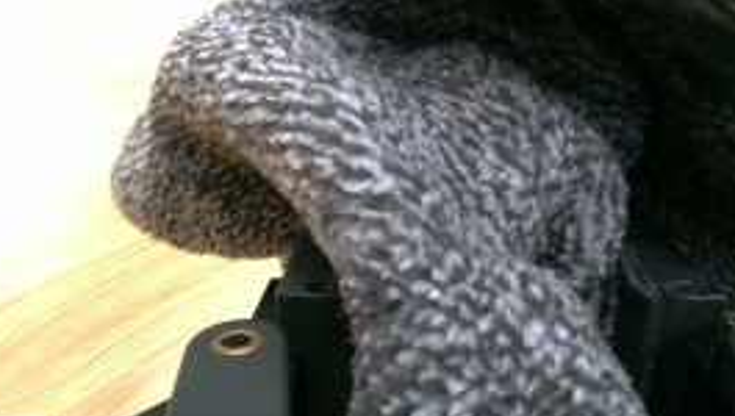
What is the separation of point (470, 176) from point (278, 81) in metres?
0.027

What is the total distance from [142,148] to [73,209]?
0.166 m

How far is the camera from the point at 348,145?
0.238ft

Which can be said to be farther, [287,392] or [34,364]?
[34,364]

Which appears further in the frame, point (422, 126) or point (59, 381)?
point (59, 381)

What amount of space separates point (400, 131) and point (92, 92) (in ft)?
0.856

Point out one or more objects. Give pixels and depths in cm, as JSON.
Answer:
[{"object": "grey cloth", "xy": [475, 361], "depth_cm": 6.5}]

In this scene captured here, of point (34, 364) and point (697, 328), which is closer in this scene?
point (697, 328)

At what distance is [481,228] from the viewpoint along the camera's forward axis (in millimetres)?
72

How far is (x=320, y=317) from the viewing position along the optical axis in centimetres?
7.9

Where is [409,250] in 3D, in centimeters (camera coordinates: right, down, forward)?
(0.5, 0.5, 6.8)

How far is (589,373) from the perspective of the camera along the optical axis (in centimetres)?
6.7

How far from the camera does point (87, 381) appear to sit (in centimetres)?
19.3

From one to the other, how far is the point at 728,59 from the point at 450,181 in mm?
40

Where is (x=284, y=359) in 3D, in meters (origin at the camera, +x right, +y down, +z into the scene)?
(-0.010, 0.019, 0.074)

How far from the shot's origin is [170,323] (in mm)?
216

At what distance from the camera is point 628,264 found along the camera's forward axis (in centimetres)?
8.4

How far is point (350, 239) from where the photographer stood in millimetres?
69
